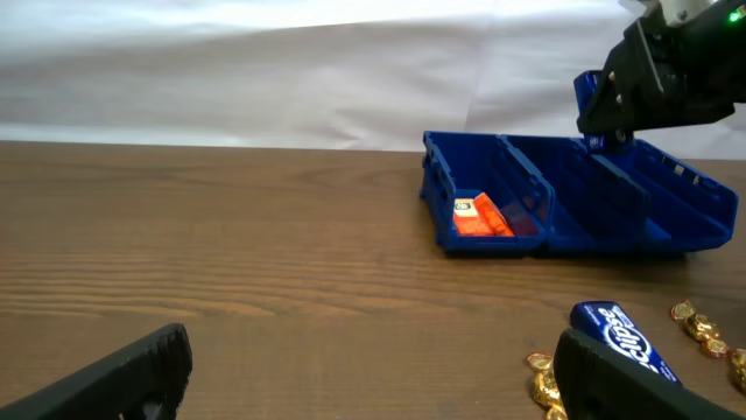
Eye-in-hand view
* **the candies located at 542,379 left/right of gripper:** right
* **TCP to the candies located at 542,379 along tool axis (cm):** 13
